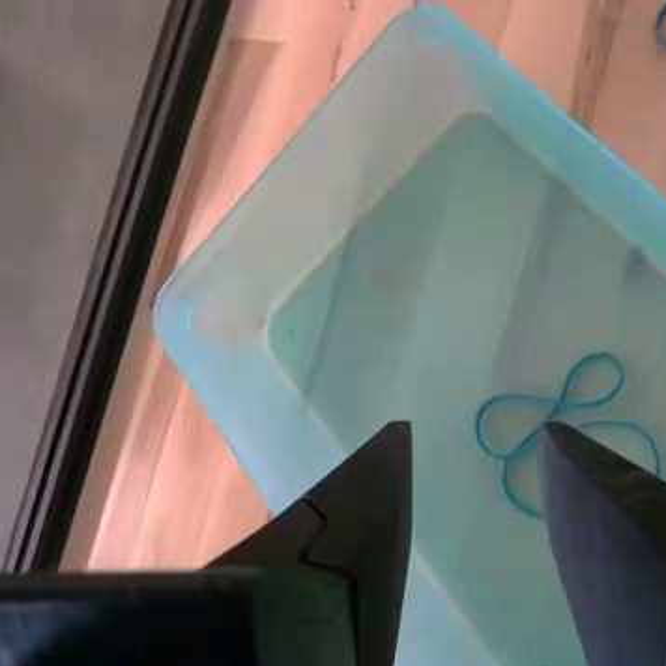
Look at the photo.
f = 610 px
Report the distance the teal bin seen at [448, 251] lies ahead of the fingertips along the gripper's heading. Approx. 0.194 m.
